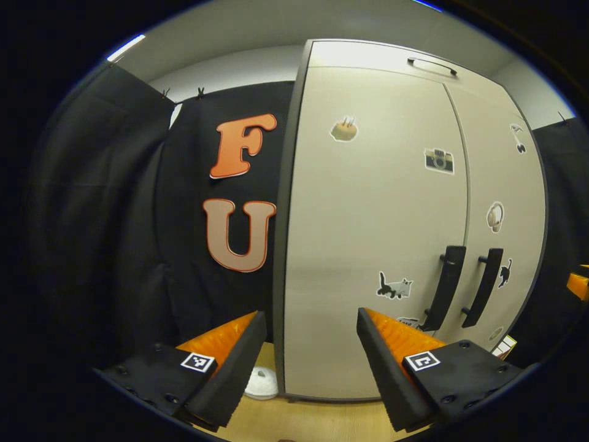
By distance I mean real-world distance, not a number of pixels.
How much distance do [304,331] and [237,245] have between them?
56.3cm

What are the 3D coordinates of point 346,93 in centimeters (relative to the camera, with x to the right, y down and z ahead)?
(8.3, -25.0, 26.1)

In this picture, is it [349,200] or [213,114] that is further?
[213,114]

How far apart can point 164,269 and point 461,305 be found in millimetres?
1044

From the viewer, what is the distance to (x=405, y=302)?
0.868 ft

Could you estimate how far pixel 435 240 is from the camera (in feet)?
0.83

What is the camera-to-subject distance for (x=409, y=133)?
0.25 meters

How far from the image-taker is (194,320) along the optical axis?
777 millimetres

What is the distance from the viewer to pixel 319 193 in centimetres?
27.5

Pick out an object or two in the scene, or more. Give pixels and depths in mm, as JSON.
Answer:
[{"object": "flat-fronted shoe cabinet", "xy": [378, 234], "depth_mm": 266}]

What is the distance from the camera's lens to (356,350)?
278 mm

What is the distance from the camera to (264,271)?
769mm

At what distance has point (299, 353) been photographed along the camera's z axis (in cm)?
29.1

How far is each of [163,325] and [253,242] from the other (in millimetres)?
662

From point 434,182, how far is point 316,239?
216 mm

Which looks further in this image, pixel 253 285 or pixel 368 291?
pixel 253 285

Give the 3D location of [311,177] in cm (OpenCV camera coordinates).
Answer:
(2.4, -7.2, 27.5)

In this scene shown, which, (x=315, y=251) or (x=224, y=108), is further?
(x=224, y=108)
